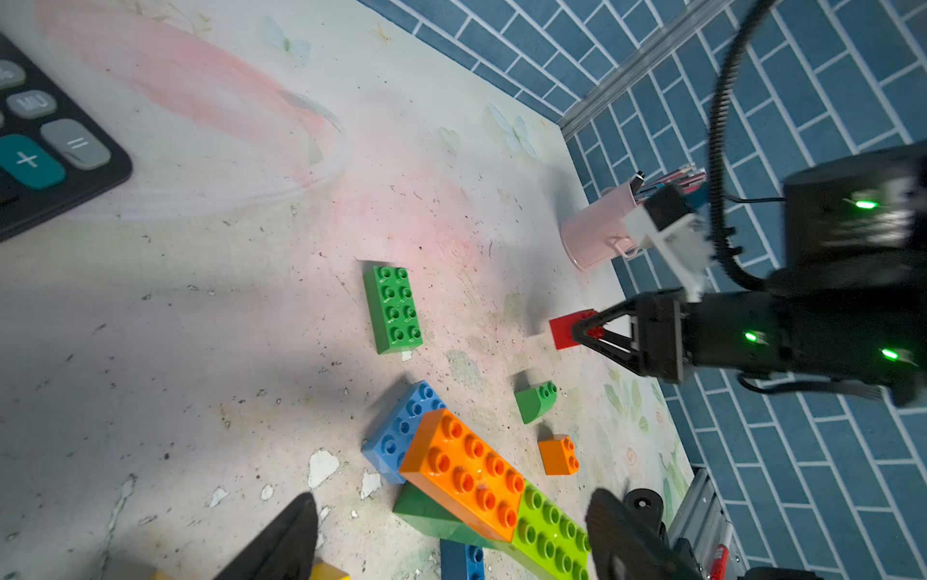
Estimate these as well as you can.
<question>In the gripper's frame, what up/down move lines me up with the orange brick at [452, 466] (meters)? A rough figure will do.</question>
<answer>Shift 0.04 meters down.</answer>
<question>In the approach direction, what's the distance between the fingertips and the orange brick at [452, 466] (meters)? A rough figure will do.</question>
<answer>The orange brick at [452, 466]: 0.04 meters.</answer>
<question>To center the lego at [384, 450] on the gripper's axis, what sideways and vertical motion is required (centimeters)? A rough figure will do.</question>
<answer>The in-plane displacement from the gripper axis to the lego at [384, 450] amounts to 4 centimeters to the left and 8 centimeters down.</answer>
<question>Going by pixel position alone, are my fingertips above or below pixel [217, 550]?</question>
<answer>The fingertips appear above pixel [217, 550] in the photo.</answer>
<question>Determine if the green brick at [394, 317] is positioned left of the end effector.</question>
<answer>yep</answer>
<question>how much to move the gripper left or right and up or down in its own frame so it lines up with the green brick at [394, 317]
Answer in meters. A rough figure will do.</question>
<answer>Go 0.04 meters to the left and 0.03 meters down.</answer>
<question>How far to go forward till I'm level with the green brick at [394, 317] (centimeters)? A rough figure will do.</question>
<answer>16 centimeters along the approach axis.</answer>
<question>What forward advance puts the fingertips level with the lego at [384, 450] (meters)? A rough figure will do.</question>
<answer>Roughly 0.09 meters.</answer>
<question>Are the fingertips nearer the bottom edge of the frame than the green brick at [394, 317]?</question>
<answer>Yep.</answer>
